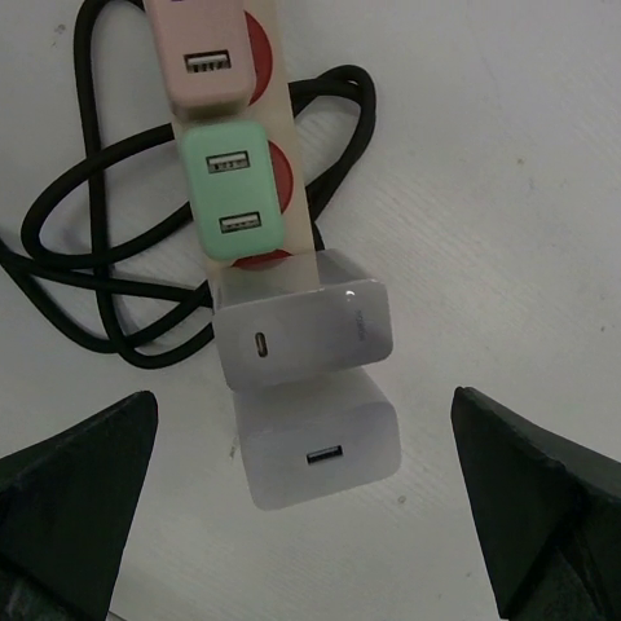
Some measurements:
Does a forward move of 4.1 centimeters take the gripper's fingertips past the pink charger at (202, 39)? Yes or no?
no
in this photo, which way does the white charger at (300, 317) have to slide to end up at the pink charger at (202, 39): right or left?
left
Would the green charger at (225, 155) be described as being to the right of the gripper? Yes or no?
no
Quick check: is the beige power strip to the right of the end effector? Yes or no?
no
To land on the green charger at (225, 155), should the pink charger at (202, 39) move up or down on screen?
down
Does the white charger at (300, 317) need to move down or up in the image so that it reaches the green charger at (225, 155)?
up
